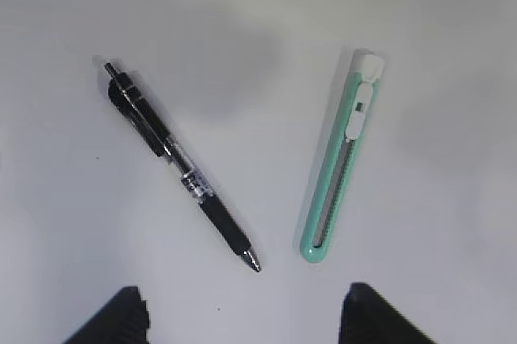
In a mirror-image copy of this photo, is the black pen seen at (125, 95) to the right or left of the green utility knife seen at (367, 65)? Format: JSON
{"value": "right"}
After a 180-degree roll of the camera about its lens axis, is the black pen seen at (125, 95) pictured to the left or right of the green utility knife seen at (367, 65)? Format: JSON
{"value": "right"}
